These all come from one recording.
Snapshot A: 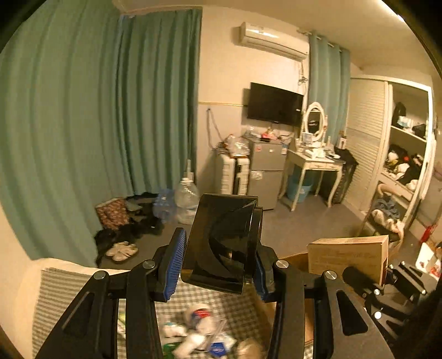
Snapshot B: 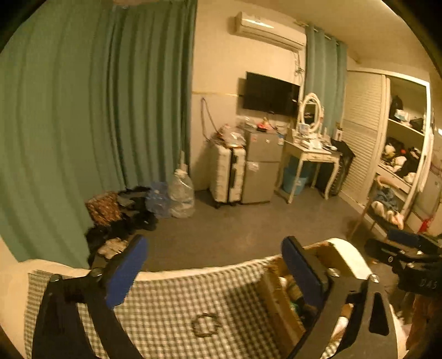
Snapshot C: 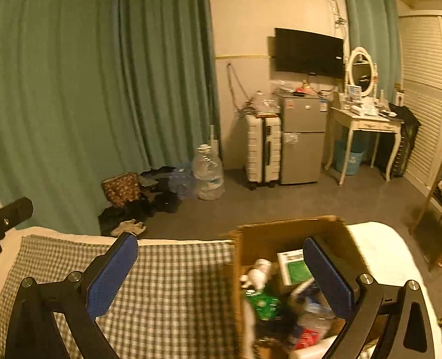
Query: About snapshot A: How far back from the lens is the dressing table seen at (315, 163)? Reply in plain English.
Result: The depth at the dressing table seen at (315, 163) is 1.65 meters.
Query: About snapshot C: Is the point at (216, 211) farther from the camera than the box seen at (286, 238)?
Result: yes
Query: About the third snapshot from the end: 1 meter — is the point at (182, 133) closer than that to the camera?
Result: no
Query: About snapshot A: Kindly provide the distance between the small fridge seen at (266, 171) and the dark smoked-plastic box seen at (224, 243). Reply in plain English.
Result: In the real scene, the small fridge seen at (266, 171) and the dark smoked-plastic box seen at (224, 243) are separated by 1.69 meters, point to point.
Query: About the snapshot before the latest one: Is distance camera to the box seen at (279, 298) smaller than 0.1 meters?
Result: no
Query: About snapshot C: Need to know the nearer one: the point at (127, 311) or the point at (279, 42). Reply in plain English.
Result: Between the point at (279, 42) and the point at (127, 311), the nearer to the camera turns out to be the point at (127, 311).
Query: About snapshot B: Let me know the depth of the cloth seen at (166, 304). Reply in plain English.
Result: The distance from the camera to the cloth seen at (166, 304) comes out to 0.38 meters.
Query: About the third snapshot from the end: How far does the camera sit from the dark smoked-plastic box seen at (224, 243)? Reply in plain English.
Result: The dark smoked-plastic box seen at (224, 243) has a depth from the camera of 0.10 meters.
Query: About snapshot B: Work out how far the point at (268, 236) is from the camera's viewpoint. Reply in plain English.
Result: The point at (268, 236) appears at a camera distance of 1.45 meters.
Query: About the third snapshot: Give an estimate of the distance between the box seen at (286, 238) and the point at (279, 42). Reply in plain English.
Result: The distance from the box seen at (286, 238) to the point at (279, 42) is 1.72 meters.
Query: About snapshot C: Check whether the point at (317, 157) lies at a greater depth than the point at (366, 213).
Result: yes
